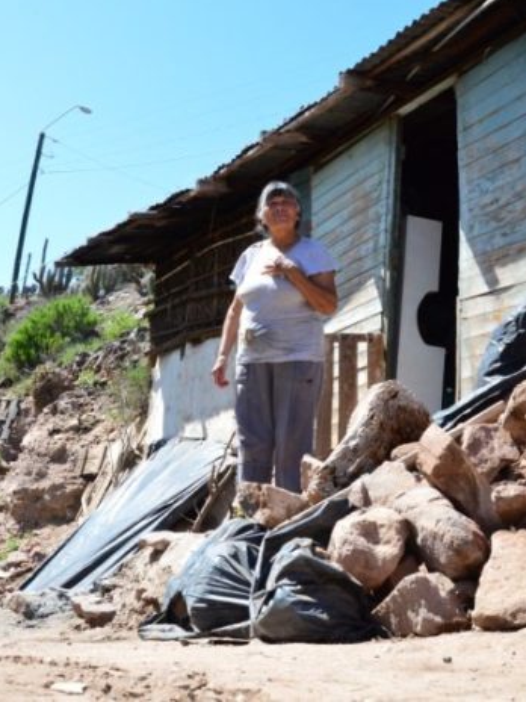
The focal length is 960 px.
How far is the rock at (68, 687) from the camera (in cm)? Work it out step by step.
Endpoints: (49, 687), (86, 687)
Real size ≈ 10.2 cm
Apparent size = 86 − 49 = 37 px
Distance from the camera = focal length × real size ÷ apparent size = 960 × 10.2 ÷ 37 = 264.6 cm
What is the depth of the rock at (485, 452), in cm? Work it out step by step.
Endpoints: (469, 425), (503, 475)
Real size ≈ 27.8 cm
Apparent size = √((503 − 469)² + (475 − 425)²) = 60 px
Distance from the camera = focal length × real size ÷ apparent size = 960 × 27.8 ÷ 60 = 444.8 cm
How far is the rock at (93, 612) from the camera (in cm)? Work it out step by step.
Endpoints: (71, 599), (114, 618)
Real size ≈ 24.1 cm
Apparent size = √((114 − 71)² + (618 − 599)²) = 47 px
Distance from the camera = focal length × real size ÷ apparent size = 960 × 24.1 ÷ 47 = 492.3 cm
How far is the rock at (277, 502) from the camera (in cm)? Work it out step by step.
Endpoints: (241, 489), (304, 509)
Real size ≈ 30.3 cm
Apparent size = √((304 − 241)² + (509 − 489)²) = 66 px
Distance from the camera = focal length × real size ÷ apparent size = 960 × 30.3 ÷ 66 = 440.7 cm
